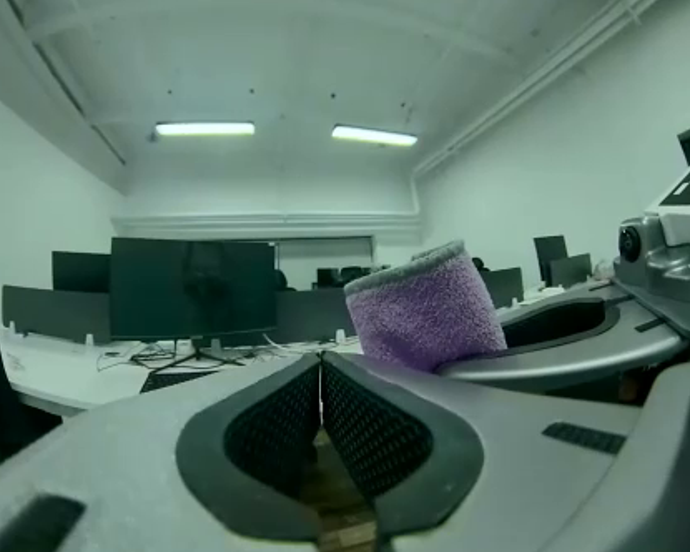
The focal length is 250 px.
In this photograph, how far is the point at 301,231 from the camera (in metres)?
4.07

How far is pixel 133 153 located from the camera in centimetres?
310.3

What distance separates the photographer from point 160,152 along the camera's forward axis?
324.1 centimetres

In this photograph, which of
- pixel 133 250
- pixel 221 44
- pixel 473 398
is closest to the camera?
pixel 473 398

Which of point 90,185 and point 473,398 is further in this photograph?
point 90,185

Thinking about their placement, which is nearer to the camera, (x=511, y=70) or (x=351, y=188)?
(x=511, y=70)

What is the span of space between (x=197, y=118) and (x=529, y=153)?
450.7 centimetres

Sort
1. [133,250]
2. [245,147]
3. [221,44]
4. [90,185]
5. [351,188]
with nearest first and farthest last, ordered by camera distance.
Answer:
[133,250] < [221,44] < [90,185] < [245,147] < [351,188]

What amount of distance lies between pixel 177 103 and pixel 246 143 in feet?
4.24

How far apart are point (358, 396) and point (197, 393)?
5.4cm

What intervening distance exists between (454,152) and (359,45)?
2.25 m

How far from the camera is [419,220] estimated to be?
4.44 meters

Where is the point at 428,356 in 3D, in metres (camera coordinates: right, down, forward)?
(0.038, 0.037, 0.114)

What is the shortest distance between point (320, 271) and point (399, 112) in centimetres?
268.5

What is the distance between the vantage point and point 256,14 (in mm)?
1468

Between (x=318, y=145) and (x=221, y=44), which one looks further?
(x=318, y=145)

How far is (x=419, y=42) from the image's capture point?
200.2 cm

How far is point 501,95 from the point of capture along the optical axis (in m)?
2.63

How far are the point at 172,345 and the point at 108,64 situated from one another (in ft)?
10.60

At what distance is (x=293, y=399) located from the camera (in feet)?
0.30

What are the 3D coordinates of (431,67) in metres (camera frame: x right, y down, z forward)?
(1.150, -2.481, 2.375)

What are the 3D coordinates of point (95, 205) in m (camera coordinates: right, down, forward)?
(-3.496, -0.846, 2.435)

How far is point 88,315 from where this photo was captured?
2.765 feet
